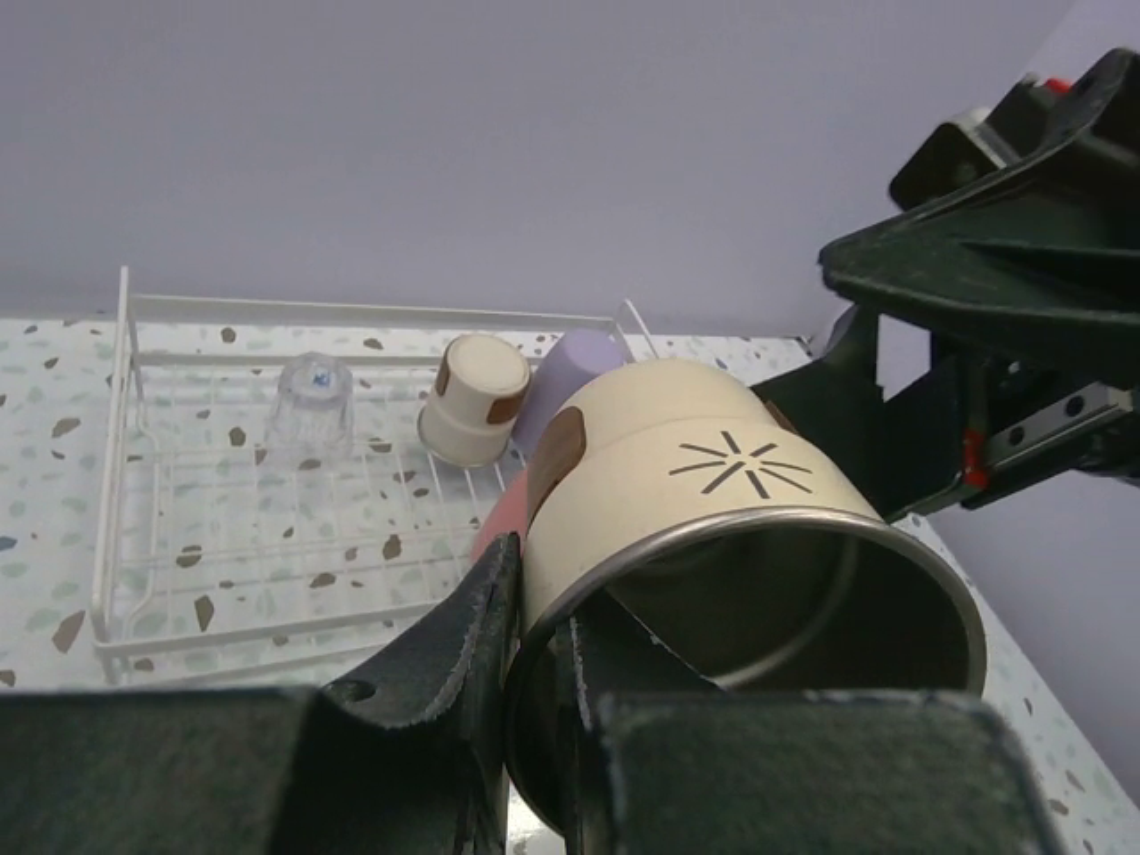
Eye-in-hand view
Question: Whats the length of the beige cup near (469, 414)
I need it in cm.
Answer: Roughly 10.5 centimeters

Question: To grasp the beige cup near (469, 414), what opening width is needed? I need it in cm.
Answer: Roughly 6.7 centimeters

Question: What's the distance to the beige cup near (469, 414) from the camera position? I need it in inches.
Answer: Roughly 20.6 inches

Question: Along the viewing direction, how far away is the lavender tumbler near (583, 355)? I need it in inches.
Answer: Roughly 21.2 inches

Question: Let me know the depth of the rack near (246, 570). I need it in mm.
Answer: Roughly 491 millimeters

